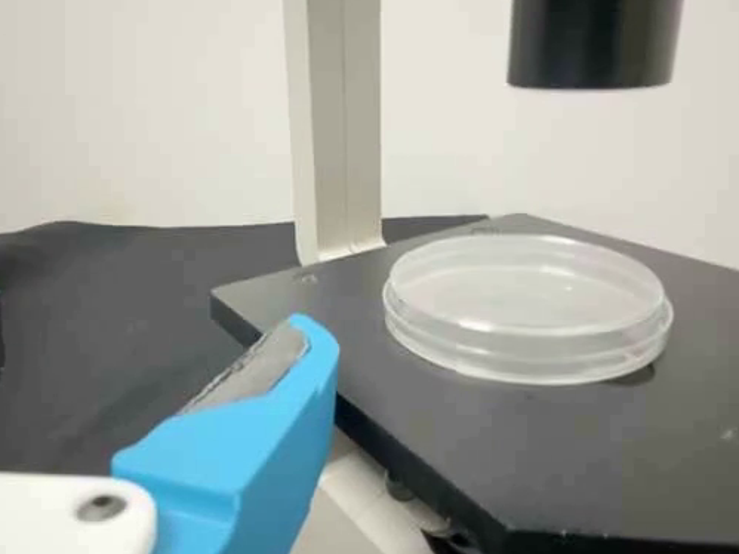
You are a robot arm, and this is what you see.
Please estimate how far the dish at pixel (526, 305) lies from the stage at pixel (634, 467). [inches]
Around 2.8 inches.
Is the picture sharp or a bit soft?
The picture is a bit soft, with little fine detail.
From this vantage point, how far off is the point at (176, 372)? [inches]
Around 23.5 inches.
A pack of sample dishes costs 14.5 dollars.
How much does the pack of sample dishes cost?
14.5 dollars
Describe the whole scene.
A clear round dish sits on a flat black platform, with a pale upright post behind it and a black cylinder hanging above. A blue gripper finger with a grey pad reaches in from the lower left. Black cloth covers the area to the left, and the wall behind is plain and off-white.
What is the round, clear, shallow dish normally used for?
Holding lab samples or growing cultures
